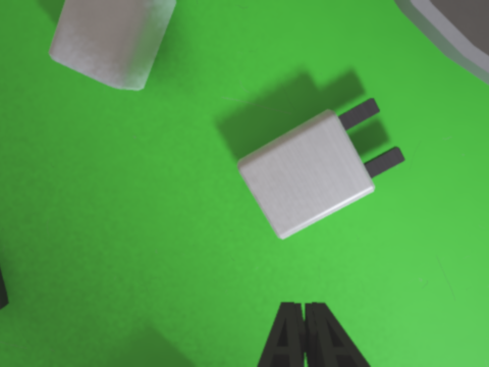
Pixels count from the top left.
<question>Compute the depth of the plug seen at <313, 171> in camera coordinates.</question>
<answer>6.1 in</answer>
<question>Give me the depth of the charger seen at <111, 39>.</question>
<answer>5.4 in</answer>
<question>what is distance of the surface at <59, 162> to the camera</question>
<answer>7.0 in</answer>
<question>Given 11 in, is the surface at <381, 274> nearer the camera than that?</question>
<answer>yes</answer>
